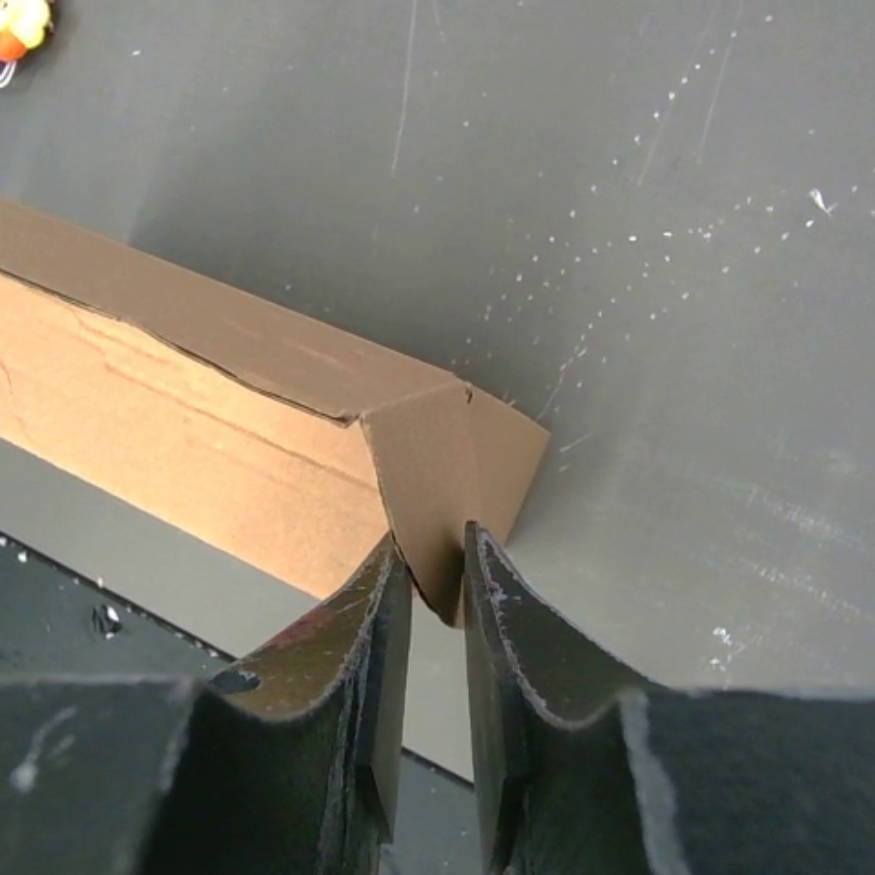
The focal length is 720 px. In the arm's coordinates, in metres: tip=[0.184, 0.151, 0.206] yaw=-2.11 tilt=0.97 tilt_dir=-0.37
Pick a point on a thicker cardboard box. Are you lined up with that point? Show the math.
Thicker cardboard box: at (263, 429)
Spot straight below the gripper: (443, 539)
Offset right in the picture ≈ -0.044 m
Offset up in the picture ≈ 0.025 m
Picture right, in the arm's axes = (cos(yaw), sin(yaw)) = (cos(-2.11), sin(-2.11)) = (-0.513, -0.858)
Picture up, in the arm's axes = (-sin(yaw), cos(yaw)) = (0.858, -0.513)
Move = offset right * picture right + offset up * picture up = -0.044 * (-0.513, -0.858) + 0.025 * (0.858, -0.513) = (0.044, 0.025) m
Goal = tip + move = (0.184, 0.151) + (0.044, 0.025) = (0.228, 0.176) m
Length of the move = sqrt(0.044^2 + 0.025^2) = 0.051 m
Lined up (within 0.02 m)? 0.051 >= 0.02, so no
